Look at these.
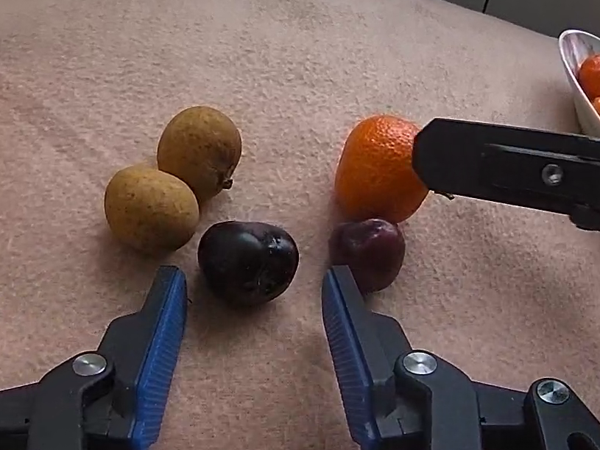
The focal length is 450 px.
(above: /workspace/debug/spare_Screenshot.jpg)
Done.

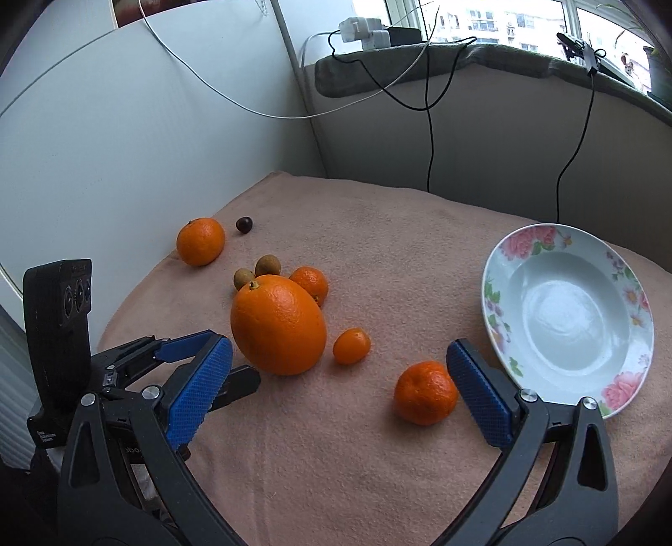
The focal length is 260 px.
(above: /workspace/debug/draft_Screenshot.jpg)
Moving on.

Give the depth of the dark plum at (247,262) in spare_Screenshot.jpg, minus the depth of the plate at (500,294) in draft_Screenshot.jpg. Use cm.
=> -4.8 centimeters.
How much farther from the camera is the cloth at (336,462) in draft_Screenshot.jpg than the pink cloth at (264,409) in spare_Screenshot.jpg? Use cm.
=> 2.4 centimeters.
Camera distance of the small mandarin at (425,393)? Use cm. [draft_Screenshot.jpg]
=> 12.7 centimeters.
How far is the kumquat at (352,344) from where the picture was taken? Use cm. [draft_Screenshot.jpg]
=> 17.6 centimeters.
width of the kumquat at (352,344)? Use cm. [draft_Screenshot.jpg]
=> 2.9 centimeters.
